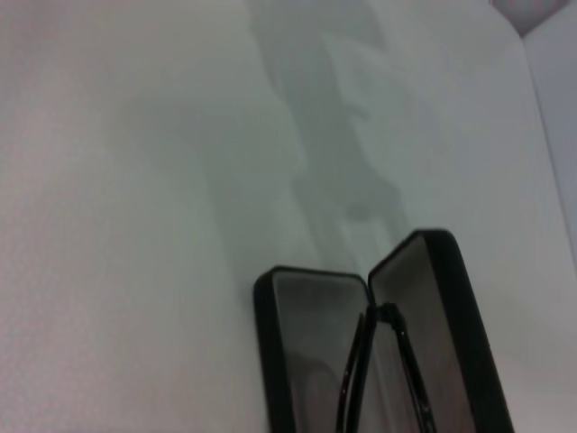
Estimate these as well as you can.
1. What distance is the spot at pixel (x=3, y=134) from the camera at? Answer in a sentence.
In this image, the depth of the spot at pixel (x=3, y=134) is roughly 8.3 inches.
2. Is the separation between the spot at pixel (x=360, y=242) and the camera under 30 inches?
Yes.
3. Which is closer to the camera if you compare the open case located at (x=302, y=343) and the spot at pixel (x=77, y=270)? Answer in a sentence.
For the open case located at (x=302, y=343) versus the spot at pixel (x=77, y=270), closer to the camera is the spot at pixel (x=77, y=270).
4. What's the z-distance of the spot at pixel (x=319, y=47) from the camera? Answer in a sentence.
The depth at the spot at pixel (x=319, y=47) is 14.2 inches.
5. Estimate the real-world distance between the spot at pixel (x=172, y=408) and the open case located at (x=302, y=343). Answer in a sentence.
The vector from the spot at pixel (x=172, y=408) to the open case located at (x=302, y=343) has a length of 2.6 inches.
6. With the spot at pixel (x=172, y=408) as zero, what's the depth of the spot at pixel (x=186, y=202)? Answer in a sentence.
The difference in camera distance, the spot at pixel (x=186, y=202) minus the spot at pixel (x=172, y=408), is 1.4 inches.
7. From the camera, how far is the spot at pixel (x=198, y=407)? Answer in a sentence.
Measured from the camera, the spot at pixel (x=198, y=407) is 8.7 inches away.
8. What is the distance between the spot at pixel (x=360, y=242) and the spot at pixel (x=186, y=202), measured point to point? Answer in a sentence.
The 3D distance between the spot at pixel (x=360, y=242) and the spot at pixel (x=186, y=202) comes to 4.4 inches.
